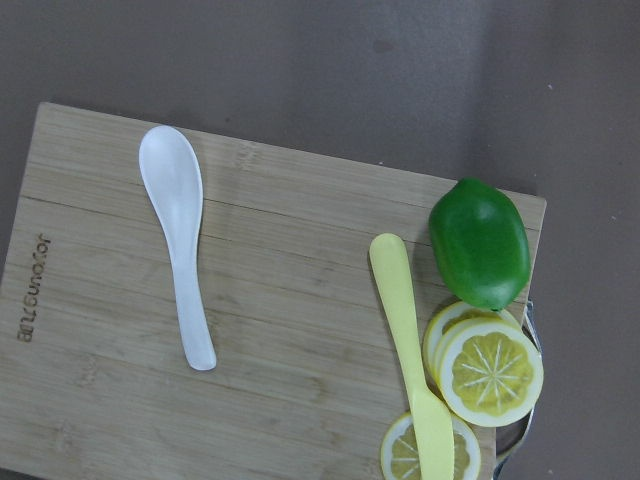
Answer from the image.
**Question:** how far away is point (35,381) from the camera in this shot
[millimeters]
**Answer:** Roughly 297 mm from the viewpoint.

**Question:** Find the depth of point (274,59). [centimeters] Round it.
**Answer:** Roughly 31 cm from the viewpoint.

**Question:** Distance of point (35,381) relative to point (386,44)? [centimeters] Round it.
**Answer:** Somewhere around 32 cm.

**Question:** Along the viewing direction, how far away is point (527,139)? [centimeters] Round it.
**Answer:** 30 cm.

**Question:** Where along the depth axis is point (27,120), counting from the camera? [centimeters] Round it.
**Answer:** The depth is 32 cm.

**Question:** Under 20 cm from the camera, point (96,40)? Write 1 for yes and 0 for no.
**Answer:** 0

